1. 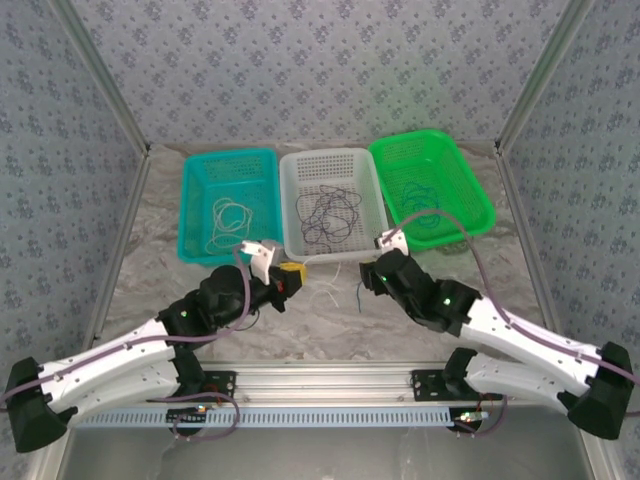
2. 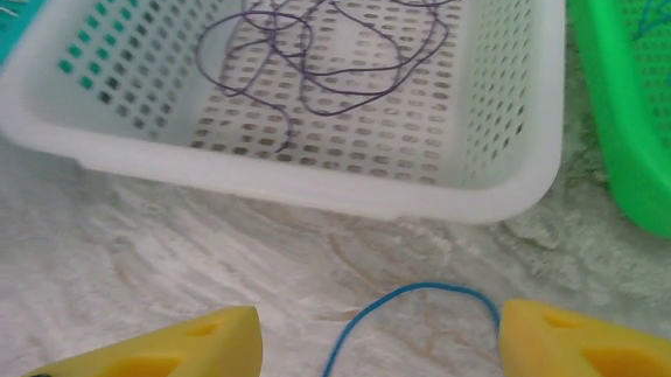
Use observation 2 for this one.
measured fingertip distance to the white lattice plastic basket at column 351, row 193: 9.1cm
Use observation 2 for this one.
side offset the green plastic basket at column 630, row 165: right by 11.3cm
